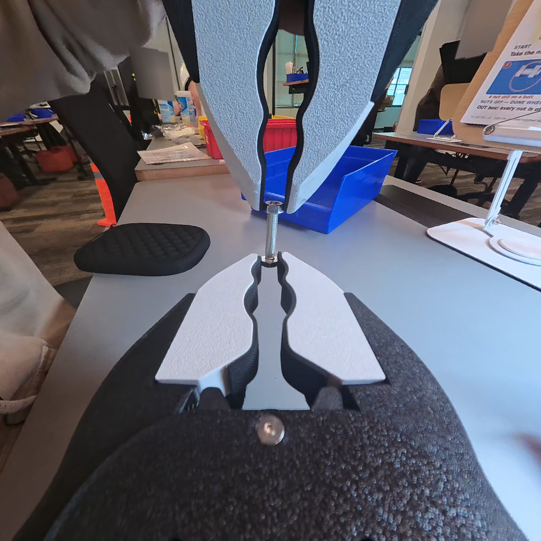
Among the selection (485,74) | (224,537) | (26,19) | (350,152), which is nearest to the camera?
(224,537)

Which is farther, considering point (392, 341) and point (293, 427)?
point (392, 341)

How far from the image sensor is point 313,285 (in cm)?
10.0

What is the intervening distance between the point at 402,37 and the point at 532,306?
34.3 cm

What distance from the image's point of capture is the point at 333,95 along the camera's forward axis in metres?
0.082

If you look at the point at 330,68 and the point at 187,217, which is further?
the point at 187,217

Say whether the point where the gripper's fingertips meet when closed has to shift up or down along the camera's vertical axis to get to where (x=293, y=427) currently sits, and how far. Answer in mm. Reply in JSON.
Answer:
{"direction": "down", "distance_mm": 43}

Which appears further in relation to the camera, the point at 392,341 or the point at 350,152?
the point at 350,152

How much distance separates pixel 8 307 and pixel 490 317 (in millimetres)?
480

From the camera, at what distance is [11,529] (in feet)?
0.412

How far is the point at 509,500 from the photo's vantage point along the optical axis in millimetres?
135

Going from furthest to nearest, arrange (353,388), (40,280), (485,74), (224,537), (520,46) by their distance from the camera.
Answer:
1. (485,74)
2. (520,46)
3. (40,280)
4. (353,388)
5. (224,537)

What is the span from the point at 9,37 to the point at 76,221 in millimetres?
2688

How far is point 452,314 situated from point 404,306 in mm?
48

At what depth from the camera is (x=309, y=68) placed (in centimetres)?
8.7

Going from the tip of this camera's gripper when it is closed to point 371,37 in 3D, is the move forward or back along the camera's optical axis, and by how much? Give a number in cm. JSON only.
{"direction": "back", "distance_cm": 7.1}

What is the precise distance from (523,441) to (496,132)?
0.355 meters

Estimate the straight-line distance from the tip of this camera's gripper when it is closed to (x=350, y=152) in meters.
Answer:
0.544

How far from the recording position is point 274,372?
19.9cm

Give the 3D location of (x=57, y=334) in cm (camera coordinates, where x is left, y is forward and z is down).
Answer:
(24.3, 25.9, 7.3)

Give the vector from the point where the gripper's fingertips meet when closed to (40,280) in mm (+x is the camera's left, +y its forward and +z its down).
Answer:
(254, 106, 19)

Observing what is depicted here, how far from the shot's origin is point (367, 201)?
50.8 centimetres

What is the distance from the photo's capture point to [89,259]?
31.2 cm

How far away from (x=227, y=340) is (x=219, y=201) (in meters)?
0.512

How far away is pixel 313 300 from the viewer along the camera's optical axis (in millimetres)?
91

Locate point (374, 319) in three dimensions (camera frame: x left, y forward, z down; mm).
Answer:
(-38, 83, 18)

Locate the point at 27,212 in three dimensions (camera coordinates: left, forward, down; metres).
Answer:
(2.599, 2.424, -0.615)
